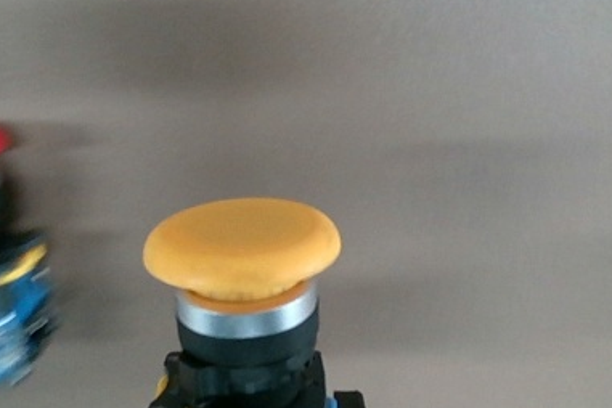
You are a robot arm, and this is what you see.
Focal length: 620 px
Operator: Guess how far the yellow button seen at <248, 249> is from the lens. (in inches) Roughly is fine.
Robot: It's about 5 inches away.
